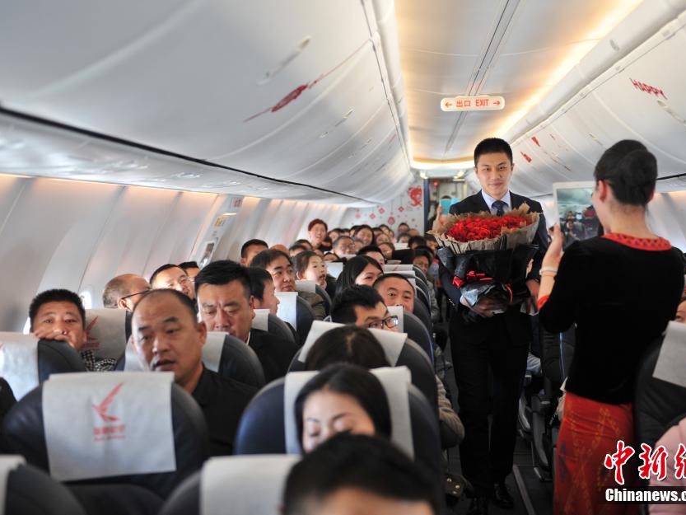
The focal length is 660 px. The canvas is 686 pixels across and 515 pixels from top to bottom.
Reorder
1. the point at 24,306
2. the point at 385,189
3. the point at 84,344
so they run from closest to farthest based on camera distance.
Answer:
the point at 84,344
the point at 24,306
the point at 385,189

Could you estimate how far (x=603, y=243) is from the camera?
8.23ft

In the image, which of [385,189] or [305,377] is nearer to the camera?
[305,377]

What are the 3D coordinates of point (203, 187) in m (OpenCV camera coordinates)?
(-1.34, -0.67, 6.40)

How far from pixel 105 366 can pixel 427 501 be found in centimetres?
310

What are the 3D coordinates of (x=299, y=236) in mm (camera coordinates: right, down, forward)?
(-1206, -592, 18349)

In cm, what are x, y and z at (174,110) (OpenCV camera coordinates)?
(-79, -69, 312)

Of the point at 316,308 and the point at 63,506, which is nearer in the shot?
the point at 63,506

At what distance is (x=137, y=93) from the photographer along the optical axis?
2.65m

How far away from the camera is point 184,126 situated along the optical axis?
3.48 m

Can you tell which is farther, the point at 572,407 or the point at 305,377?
the point at 572,407

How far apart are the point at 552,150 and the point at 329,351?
819 centimetres

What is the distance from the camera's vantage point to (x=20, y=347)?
3.14 metres

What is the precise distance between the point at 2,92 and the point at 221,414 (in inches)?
54.7

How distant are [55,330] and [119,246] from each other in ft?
11.2

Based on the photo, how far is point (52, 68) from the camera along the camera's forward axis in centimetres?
211

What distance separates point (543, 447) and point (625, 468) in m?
2.12

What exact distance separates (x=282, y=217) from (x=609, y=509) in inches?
481

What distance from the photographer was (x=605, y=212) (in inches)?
101

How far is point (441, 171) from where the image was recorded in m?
21.8

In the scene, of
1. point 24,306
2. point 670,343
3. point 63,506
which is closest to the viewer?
point 63,506

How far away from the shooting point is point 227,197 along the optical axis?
9.33 metres

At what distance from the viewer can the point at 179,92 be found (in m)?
2.92
